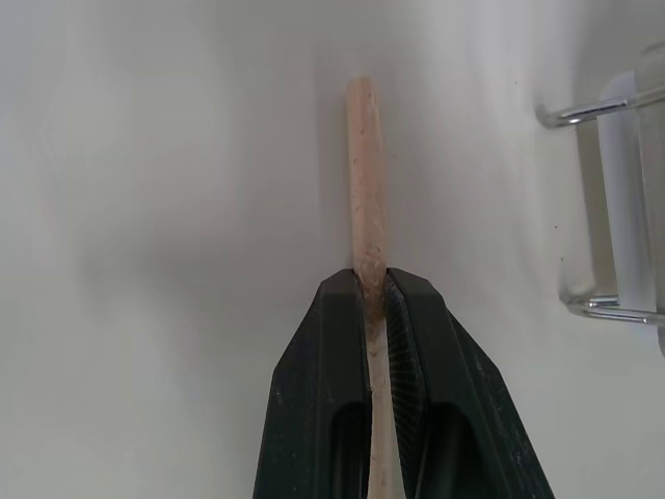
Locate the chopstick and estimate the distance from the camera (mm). [363, 167], 96 mm
